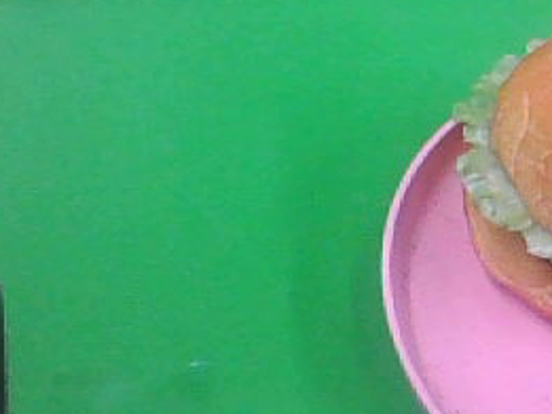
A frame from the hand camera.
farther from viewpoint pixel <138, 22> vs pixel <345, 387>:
pixel <138, 22>
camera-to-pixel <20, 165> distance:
18 inches
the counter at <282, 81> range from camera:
19 inches
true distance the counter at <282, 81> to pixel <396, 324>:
6 inches
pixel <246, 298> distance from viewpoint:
16 inches
